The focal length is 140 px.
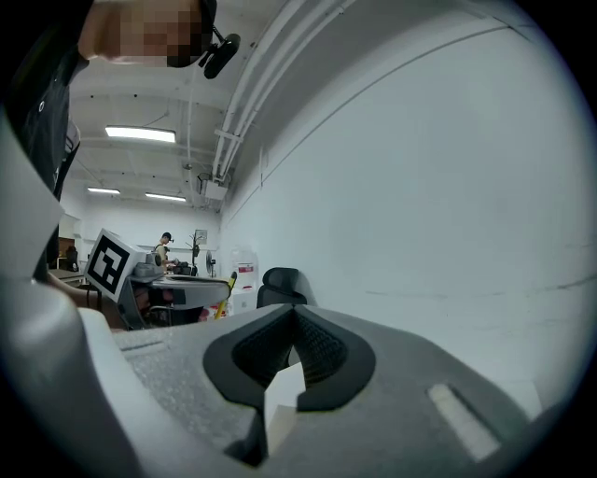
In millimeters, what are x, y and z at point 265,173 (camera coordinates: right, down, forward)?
(-374, -747, 1577)

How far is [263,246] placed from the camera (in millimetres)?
1446

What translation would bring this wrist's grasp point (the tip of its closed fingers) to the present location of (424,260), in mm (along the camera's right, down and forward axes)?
(444, 32, 275)

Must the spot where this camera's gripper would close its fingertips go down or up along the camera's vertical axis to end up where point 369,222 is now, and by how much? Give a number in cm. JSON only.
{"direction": "up", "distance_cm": 11.1}

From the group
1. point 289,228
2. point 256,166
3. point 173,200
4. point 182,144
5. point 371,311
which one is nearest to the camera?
point 371,311

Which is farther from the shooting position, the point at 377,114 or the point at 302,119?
the point at 302,119

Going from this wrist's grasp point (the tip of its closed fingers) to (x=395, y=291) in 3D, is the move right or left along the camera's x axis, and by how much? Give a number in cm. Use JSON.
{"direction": "right", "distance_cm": 37.8}

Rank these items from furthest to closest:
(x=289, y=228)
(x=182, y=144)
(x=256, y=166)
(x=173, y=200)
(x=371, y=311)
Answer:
(x=173, y=200)
(x=182, y=144)
(x=256, y=166)
(x=289, y=228)
(x=371, y=311)

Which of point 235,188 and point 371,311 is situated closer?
point 371,311

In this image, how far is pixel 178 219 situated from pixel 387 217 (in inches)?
219.45

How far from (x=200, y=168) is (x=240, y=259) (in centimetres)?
279.5

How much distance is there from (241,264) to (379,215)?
54.22 inches

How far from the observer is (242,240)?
7.049 feet

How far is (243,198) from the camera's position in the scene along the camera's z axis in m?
2.269

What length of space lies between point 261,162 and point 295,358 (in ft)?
6.948

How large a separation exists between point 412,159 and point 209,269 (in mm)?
5018

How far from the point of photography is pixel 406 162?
440mm

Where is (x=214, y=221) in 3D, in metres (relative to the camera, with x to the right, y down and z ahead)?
(-3.057, -0.529, 4.778)

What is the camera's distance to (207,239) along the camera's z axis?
179.44 inches

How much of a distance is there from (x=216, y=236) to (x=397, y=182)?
5.459 metres

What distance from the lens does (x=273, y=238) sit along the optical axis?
4.158ft

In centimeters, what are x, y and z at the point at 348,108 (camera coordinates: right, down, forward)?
(31.8, -78.5, 66.6)

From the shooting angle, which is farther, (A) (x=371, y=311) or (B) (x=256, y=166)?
(B) (x=256, y=166)

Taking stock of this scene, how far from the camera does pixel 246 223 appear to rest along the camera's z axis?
79.30 inches

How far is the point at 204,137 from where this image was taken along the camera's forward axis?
7.240 ft

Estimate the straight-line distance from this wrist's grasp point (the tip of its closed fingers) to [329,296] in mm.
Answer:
679

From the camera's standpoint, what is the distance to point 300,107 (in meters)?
1.125
